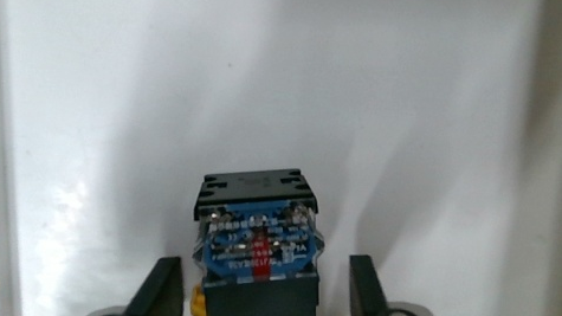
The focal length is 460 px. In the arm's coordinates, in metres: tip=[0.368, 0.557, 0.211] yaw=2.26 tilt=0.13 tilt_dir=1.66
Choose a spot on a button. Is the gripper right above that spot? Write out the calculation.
Button: pixel (264, 290)
Spot straight below the gripper: (264, 276)
Error right in the image ≈ -0.002 m
Error up in the image ≈ 0.018 m, after correcting for the viewing angle (in raw pixels, the point is below the landing spot)
Image right, in the arm's axes = (cos(yaw), sin(yaw)) = (cos(2.26), sin(2.26)) = (-0.636, 0.772)
Image up, in the arm's axes = (-sin(yaw), cos(yaw)) = (-0.772, -0.636)
Move = error right × image right + error up × image up = -0.002 × (-0.636, 0.772) + 0.018 × (-0.772, -0.636) = (-0.013, -0.013) m
Target = tip + move = (0.368, 0.557) + (-0.013, -0.013) = (0.355, 0.544) m
Length of the move = √((-0.013)² + (-0.013)²) = 0.018 m
Lined up (within 0.02 m)? 0.018 < 0.02, so yes
